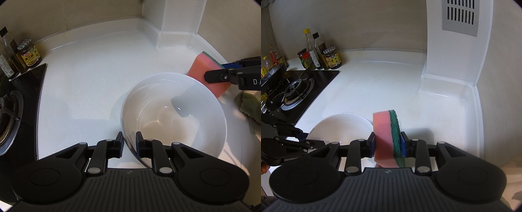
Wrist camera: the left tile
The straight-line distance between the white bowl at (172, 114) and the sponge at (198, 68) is 90 millimeters.
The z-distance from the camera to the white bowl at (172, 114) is 204 millimeters.
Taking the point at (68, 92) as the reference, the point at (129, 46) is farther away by 90 millimeters.
